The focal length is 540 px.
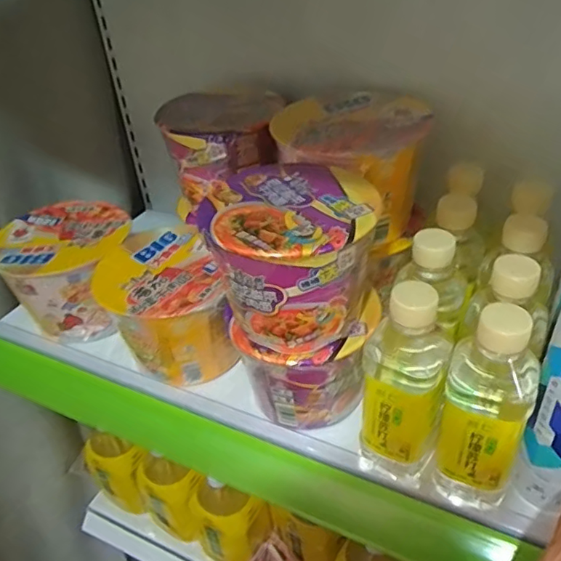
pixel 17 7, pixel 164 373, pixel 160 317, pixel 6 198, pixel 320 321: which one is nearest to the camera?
pixel 320 321

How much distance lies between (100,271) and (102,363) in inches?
4.46

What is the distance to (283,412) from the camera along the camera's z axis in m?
0.47

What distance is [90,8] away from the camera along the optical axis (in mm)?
668

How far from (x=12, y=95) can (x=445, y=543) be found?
666 millimetres

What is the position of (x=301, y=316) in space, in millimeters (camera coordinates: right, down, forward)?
(15, 26, 391)

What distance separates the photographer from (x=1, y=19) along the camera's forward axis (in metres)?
0.61

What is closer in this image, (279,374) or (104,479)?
(279,374)

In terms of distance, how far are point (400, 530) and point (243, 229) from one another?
1.044ft

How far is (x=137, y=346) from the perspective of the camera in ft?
1.68

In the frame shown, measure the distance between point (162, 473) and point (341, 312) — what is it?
51.3 cm

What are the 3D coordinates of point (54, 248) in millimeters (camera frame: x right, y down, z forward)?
(-239, -34, 577)

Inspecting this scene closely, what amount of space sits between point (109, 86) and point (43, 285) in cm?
32.4

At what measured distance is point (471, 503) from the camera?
0.42m

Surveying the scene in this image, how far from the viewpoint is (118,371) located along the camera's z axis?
56.4 cm

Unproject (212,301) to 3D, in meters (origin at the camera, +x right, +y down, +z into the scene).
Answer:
(-0.060, 0.018, 0.475)

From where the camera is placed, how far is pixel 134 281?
513 mm

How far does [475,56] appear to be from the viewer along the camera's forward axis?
0.82m

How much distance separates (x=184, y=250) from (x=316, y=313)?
210 millimetres

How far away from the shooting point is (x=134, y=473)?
2.610ft

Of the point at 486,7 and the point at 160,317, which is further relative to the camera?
the point at 486,7

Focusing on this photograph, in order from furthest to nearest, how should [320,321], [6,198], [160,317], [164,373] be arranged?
1. [6,198]
2. [164,373]
3. [160,317]
4. [320,321]

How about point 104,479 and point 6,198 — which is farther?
point 104,479
